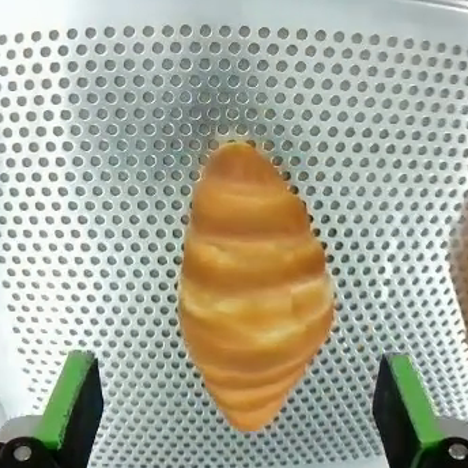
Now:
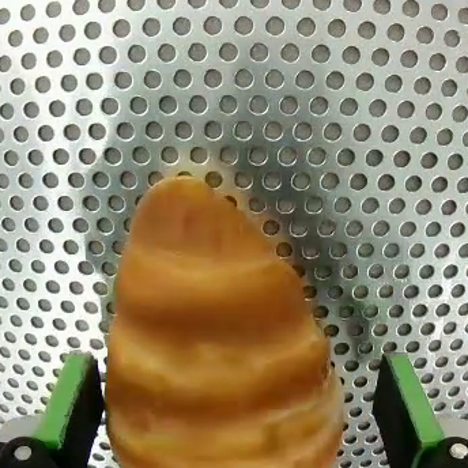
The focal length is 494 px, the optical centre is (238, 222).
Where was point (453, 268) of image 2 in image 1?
[401, 204]
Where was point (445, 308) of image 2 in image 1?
[397, 231]
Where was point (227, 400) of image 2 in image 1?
[270, 277]
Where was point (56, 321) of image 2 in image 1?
[133, 245]
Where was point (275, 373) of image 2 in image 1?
[297, 260]
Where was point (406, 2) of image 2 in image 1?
[373, 35]
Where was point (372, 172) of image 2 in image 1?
[348, 141]
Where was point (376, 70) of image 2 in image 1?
[352, 78]
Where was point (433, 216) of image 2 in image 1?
[387, 169]
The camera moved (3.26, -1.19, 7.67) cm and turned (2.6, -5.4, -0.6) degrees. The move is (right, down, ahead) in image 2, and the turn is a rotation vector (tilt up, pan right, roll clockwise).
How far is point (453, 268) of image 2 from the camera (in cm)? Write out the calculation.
Same point in image 1: (401, 204)
Lens distortion: too large to triangulate
Depth ≈ 14.5 cm
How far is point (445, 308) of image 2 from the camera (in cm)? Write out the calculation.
Same point in image 1: (397, 231)
Lens distortion: too large to triangulate
Depth ≈ 15.1 cm
